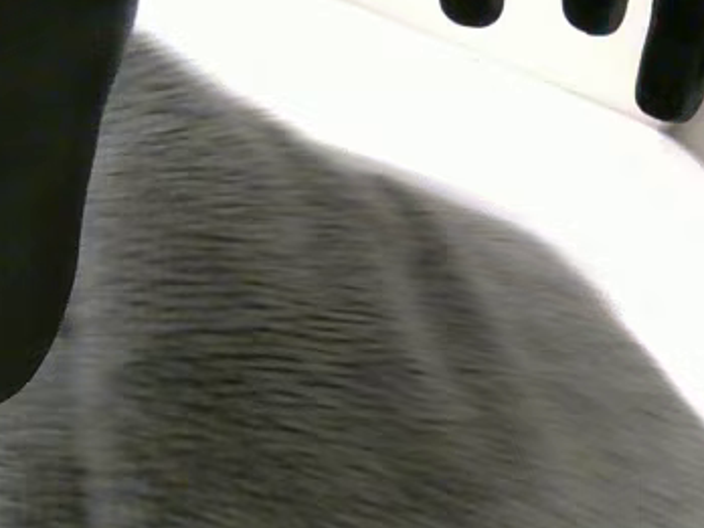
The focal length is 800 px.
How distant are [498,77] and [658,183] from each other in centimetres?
16.6

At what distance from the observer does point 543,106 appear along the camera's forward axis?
0.686 metres

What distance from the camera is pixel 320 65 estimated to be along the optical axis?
0.524 metres

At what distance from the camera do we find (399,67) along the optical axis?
1.941 feet

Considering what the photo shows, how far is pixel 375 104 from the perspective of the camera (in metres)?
0.513

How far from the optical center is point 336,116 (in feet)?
1.547

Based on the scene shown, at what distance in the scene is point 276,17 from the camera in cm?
55.7

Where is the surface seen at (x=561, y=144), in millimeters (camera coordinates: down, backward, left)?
(-95, -628, -167)

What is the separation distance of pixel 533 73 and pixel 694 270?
0.897 feet

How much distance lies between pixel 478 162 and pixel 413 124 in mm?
48

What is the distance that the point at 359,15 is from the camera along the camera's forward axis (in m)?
0.645

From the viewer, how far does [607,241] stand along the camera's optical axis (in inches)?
20.20

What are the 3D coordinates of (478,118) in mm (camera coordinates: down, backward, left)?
(-106, -584, -93)

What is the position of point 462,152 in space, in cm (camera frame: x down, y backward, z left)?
(-7.1, -51.4, -7.2)

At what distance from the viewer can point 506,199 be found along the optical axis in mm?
491
